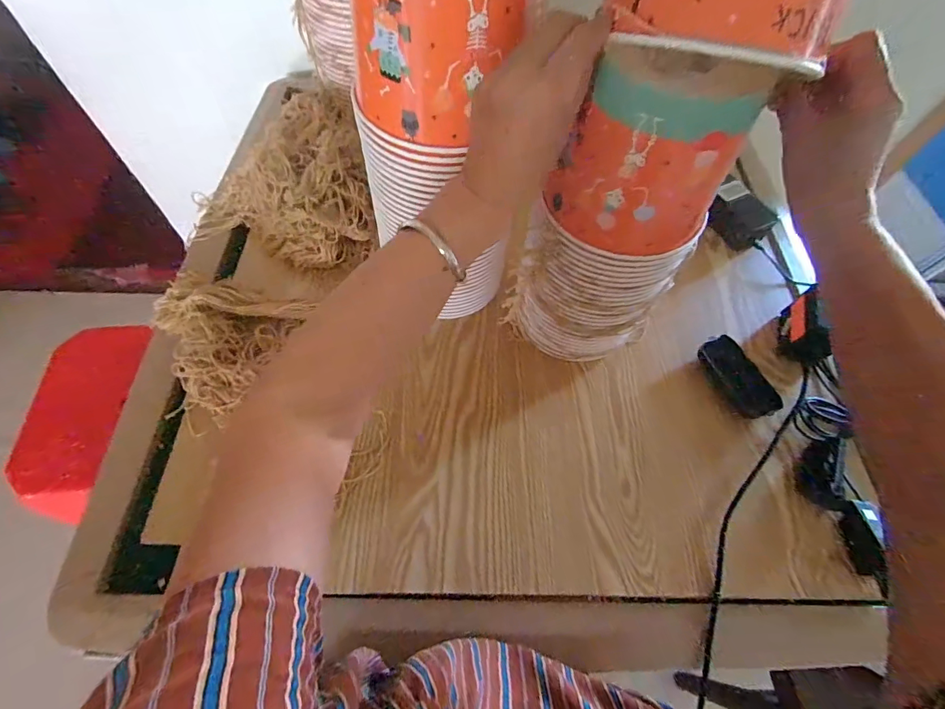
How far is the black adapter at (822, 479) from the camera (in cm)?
47.1
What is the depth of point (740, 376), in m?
0.53
